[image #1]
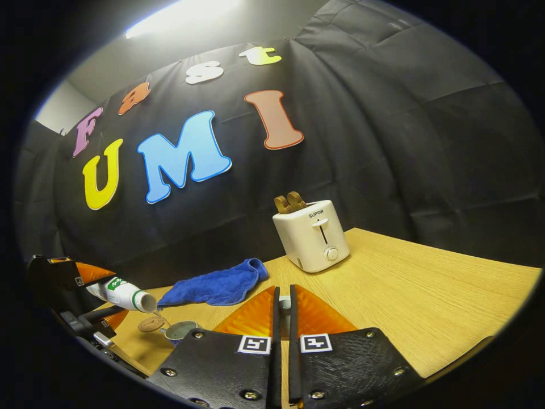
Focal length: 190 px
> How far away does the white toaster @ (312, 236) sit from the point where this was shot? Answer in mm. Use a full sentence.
Along the camera's viewing axis, the white toaster @ (312, 236) is 361 mm out.
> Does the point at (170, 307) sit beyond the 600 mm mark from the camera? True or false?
False
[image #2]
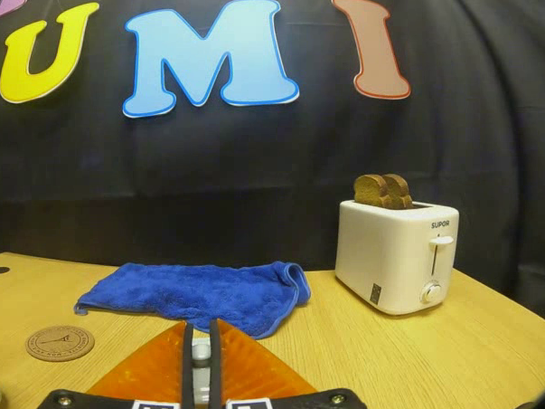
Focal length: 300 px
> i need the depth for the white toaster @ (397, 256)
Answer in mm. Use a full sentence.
Along the camera's viewing axis, the white toaster @ (397, 256) is 348 mm out.
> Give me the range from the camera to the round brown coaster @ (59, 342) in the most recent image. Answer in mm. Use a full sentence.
The estimated depth of the round brown coaster @ (59, 342) in the most recent image from the camera is 232 mm.
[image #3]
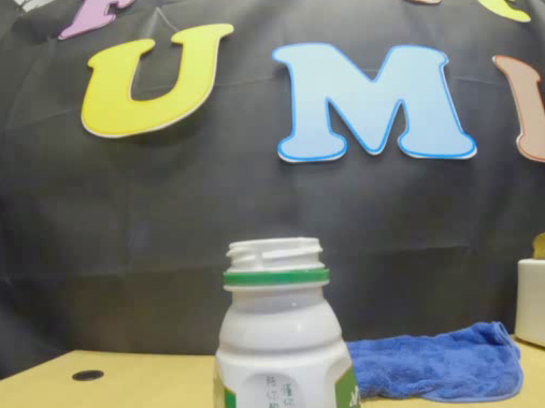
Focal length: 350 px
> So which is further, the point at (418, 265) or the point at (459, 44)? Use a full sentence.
For the point at (418, 265) versus the point at (459, 44), the deeper object is the point at (459, 44).
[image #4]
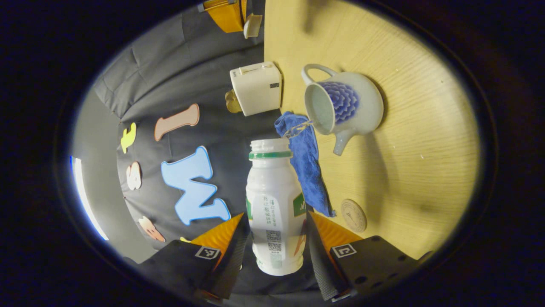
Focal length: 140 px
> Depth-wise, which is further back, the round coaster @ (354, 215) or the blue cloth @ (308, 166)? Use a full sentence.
Of the pair the round coaster @ (354, 215) and the blue cloth @ (308, 166), the one farther out is the blue cloth.
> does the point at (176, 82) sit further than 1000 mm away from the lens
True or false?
False
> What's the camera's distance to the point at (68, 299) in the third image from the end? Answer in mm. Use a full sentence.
Measured from the camera, the point at (68, 299) in the third image from the end is 360 mm away.
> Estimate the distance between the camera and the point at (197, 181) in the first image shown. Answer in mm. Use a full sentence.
By my estimate, the point at (197, 181) in the first image shown is 605 mm from the camera.
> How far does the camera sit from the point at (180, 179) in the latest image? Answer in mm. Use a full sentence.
The distance between the lens and the point at (180, 179) in the latest image is 537 mm.
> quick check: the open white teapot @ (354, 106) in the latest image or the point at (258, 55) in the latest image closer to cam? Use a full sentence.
Comparing the open white teapot @ (354, 106) in the latest image with the point at (258, 55) in the latest image, the nearer to the camera is the open white teapot @ (354, 106) in the latest image.
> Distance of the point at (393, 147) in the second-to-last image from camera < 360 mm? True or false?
False
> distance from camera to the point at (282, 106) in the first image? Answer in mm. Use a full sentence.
The estimated depth of the point at (282, 106) in the first image from the camera is 671 mm.
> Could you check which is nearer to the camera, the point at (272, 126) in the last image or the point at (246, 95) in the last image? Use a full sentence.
When the point at (272, 126) in the last image and the point at (246, 95) in the last image are compared by distance to the camera, the closer is the point at (246, 95) in the last image.
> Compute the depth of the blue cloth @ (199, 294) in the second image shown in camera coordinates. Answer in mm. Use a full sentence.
Along the camera's viewing axis, the blue cloth @ (199, 294) in the second image shown is 394 mm out.
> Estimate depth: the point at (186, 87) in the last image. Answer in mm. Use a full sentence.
The range from the camera to the point at (186, 87) in the last image is 563 mm.
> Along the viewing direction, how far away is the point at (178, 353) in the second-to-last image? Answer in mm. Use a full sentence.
From the lens, the point at (178, 353) in the second-to-last image is about 537 mm away.
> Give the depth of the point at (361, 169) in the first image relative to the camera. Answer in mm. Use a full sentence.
The camera is separated from the point at (361, 169) in the first image by 570 mm.
